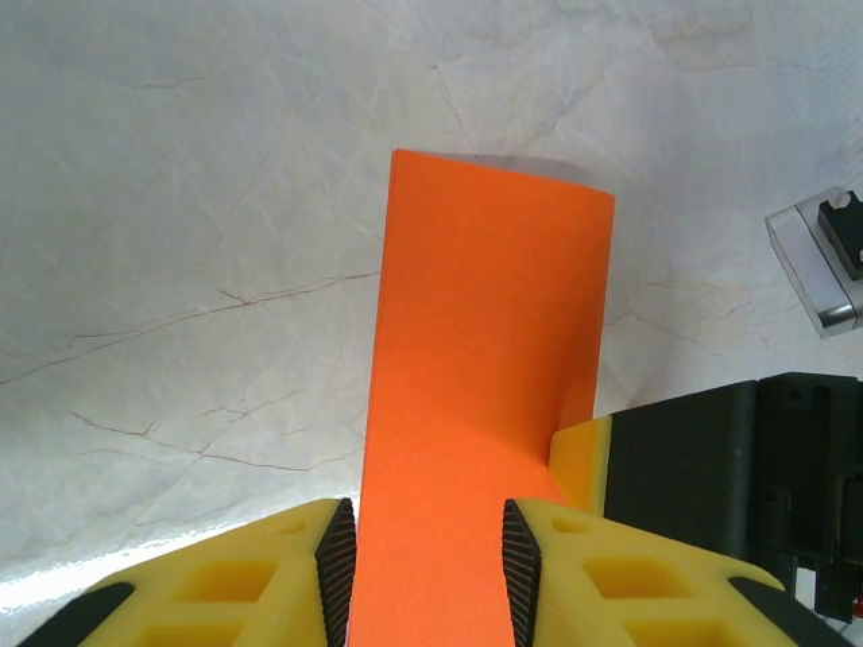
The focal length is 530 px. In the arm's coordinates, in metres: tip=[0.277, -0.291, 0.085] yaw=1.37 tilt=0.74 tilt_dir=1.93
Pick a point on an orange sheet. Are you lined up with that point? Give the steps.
Orange sheet: at (495, 255)
Spot straight below the gripper: (278, 436)
Error right in the image ≈ 0.077 m
Error up in the image ≈ 0.051 m
Image right, in the arm's axes = (cos(yaw), sin(yaw)) = (cos(1.37), sin(1.37)) = (0.199, 0.980)
Image up, in the arm's axes = (-sin(yaw), cos(yaw)) = (-0.980, 0.199)
Move = error right * image right + error up * image up = 0.077 * (0.199, 0.980) + 0.051 * (-0.980, 0.199) = (-0.035, 0.086) m
New position = tip + move = (0.277, -0.291) + (-0.035, 0.086) = (0.242, -0.205) m
Distance to move = sqrt((-0.035)^2 + 0.086^2) = 0.093 m
Lined up (within 0.02 m)? 0.093 >= 0.02, so no
